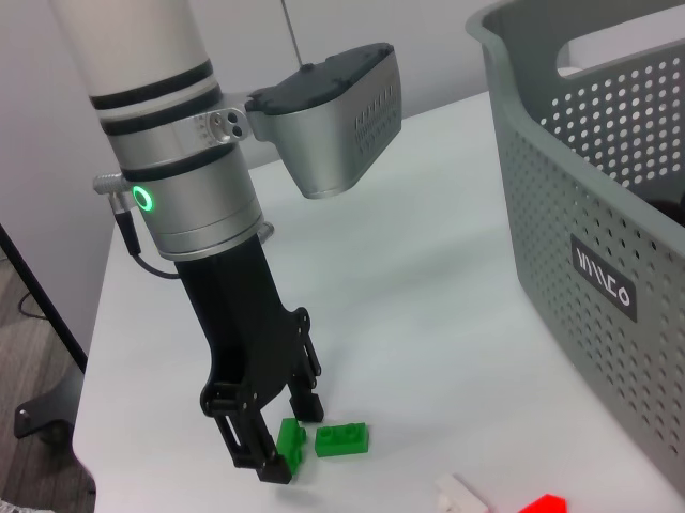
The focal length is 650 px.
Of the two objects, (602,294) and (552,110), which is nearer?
(602,294)

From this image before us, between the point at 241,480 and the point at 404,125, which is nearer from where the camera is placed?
the point at 241,480

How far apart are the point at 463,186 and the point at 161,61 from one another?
15.49 inches

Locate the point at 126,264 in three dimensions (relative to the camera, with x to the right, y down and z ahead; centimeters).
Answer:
(-22.6, 0.5, 66.3)

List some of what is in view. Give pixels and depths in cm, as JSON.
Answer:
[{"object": "small green block", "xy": [290, 438], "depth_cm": 39.3}]

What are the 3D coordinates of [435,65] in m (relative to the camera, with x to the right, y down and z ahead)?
(0.106, -0.239, 0.803)

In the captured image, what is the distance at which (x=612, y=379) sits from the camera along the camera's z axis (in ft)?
1.11

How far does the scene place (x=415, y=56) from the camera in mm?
792

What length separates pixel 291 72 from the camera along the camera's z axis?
767 millimetres

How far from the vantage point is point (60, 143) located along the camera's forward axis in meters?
0.75

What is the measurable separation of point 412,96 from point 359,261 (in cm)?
33.9

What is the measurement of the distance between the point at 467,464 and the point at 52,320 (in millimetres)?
1151

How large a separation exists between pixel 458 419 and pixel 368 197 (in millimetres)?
305

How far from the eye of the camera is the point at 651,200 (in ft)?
1.60

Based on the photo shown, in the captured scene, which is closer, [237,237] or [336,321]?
[237,237]

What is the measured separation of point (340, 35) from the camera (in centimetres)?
76.1

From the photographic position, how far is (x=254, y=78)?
762 mm

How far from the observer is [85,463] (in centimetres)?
44.4
